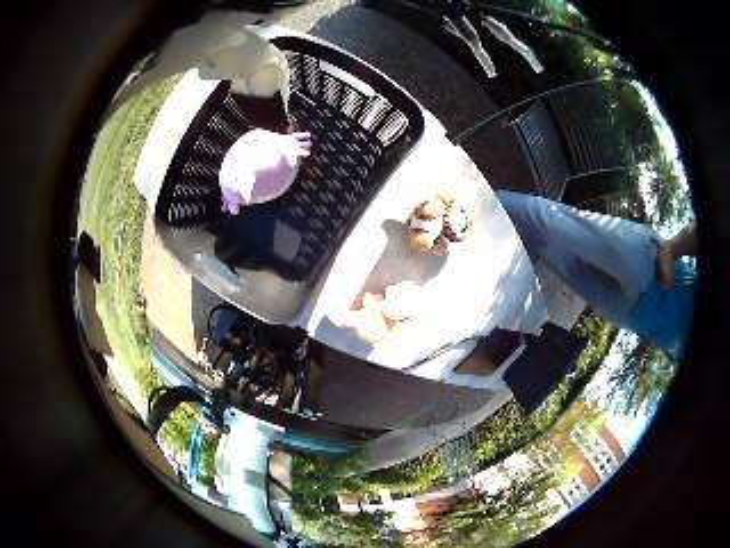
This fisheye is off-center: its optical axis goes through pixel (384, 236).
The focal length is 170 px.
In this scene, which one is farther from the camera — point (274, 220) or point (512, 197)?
point (512, 197)

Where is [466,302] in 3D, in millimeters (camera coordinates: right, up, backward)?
(253, -149, -465)

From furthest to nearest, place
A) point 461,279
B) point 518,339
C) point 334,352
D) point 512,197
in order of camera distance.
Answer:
point 334,352 > point 512,197 > point 518,339 > point 461,279

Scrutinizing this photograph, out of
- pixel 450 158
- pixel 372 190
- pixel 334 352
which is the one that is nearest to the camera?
pixel 372 190

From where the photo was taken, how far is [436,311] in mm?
449

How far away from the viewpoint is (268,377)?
0.417 m

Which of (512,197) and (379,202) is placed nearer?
(379,202)

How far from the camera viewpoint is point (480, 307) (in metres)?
0.486

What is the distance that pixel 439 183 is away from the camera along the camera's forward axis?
353mm

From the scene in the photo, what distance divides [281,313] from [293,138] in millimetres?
257

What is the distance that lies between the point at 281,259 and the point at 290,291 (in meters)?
0.073

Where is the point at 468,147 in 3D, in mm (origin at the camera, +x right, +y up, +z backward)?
(534, 635, -866)

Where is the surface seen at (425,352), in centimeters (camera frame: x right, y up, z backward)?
(14.4, -32.3, -49.6)

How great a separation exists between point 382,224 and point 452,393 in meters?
2.198

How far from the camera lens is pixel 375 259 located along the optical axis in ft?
1.202

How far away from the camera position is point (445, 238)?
34.9 cm

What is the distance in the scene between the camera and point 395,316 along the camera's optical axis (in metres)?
0.317

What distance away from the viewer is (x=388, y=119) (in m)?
0.240

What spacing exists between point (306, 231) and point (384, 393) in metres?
1.598

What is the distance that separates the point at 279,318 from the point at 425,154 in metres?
0.406

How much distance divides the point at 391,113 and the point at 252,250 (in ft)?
1.173

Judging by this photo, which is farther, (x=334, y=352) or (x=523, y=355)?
(x=334, y=352)

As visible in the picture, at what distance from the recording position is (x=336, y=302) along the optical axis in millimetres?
381
